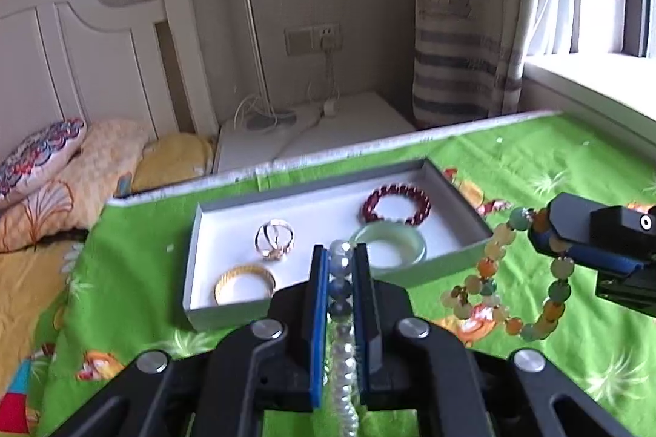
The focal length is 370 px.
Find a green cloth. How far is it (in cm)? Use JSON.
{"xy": [128, 276], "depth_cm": 35.7}
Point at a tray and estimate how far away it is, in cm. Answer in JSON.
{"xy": [319, 210], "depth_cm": 43.7}
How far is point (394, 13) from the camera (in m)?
1.14
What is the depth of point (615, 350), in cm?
21.6
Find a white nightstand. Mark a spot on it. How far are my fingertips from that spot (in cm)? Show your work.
Where the fingertips would meet: pixel (339, 263), depth ≈ 13.1 cm
White nightstand: pixel (363, 118), depth ≈ 104.6 cm
Ahead = object depth - fingertip depth = 104.6 - 13.1 = 91.5 cm
Right of the fingertips ≈ 6.5 cm
Down from the fingertips ≈ -16.9 cm
Distance = sqrt(ahead^2 + right^2 + down^2) = sqrt(91.5^2 + 6.5^2 + (-16.9)^2) = 93.3 cm
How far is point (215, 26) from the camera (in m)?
1.03
